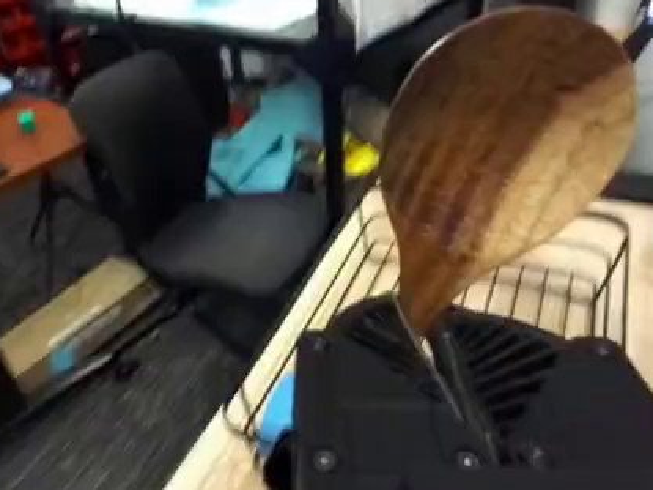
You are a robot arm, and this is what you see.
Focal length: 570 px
### please estimate depth for the surface at (x=299, y=323)
Don't use digits.
Sixty-eight centimetres

### how far away is the surface at (x=150, y=181) from the camera in this shot
Don't use digits.
One hundred forty-two centimetres

### Please tell me the depth of the surface at (x=180, y=437) as seen from the camera. Don't use digits.
One hundred fifty-seven centimetres

### How much more remote from the camera is the surface at (x=59, y=230) than the surface at (x=88, y=100)? Don't use digits.
One hundred nine centimetres

### Give me the depth of the surface at (x=321, y=281). Don't use digits.
Seventy-four centimetres

